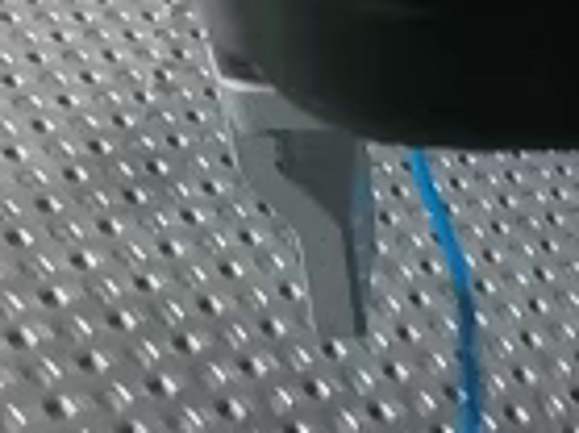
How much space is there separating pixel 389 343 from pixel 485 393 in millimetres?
34

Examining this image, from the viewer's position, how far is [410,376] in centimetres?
38.7

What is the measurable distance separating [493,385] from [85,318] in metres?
0.125

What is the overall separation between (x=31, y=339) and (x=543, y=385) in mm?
155

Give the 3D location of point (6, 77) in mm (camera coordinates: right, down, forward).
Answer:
(-99, -49, 472)

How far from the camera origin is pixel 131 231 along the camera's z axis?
16.39 inches

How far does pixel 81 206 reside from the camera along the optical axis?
0.422 metres

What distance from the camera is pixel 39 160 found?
1.431 ft

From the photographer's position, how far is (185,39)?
1.725ft

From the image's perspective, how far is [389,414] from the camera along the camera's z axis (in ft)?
1.227

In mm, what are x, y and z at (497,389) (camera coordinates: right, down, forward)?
(65, 55, 394)

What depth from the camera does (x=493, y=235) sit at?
0.460 metres

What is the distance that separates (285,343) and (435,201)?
4.27 inches

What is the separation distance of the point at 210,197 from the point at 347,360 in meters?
0.086

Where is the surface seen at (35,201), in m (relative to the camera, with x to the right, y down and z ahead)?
(-0.079, -0.004, 0.417)

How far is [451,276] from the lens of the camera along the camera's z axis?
17.09 inches

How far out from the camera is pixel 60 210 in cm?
41.6
